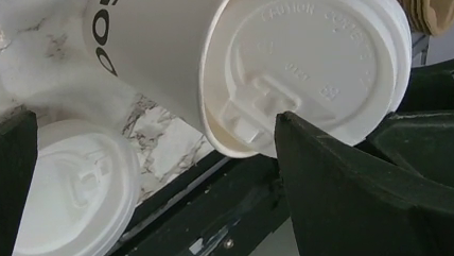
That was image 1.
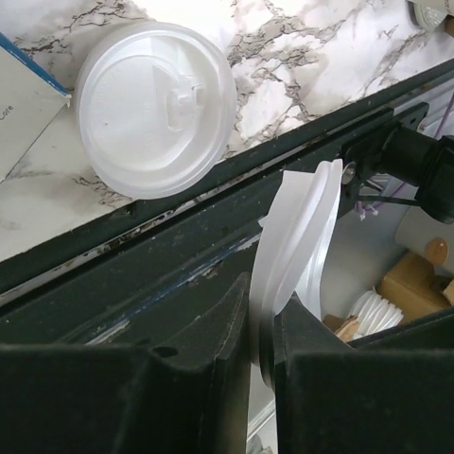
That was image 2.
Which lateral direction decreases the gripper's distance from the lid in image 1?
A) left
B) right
A)

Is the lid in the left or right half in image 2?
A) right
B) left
B)

